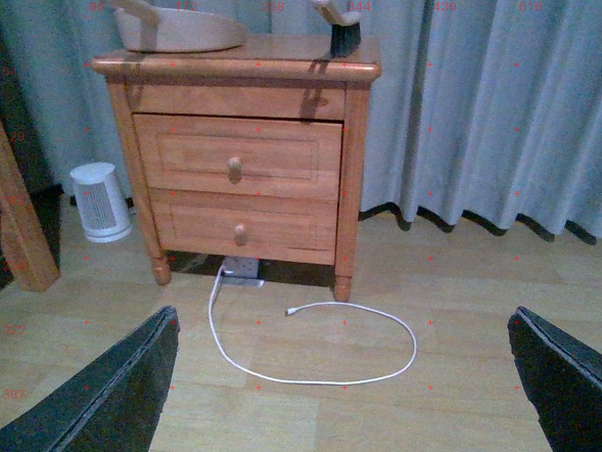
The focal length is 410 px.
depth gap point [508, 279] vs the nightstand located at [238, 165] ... 259 mm.
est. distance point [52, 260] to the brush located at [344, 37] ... 813 mm.
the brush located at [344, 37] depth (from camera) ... 688 mm.
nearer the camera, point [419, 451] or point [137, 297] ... Point [419, 451].
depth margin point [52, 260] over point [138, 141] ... 210 mm.
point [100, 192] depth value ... 1032 mm.
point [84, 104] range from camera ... 1035 mm.
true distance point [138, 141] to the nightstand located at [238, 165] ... 189 mm.
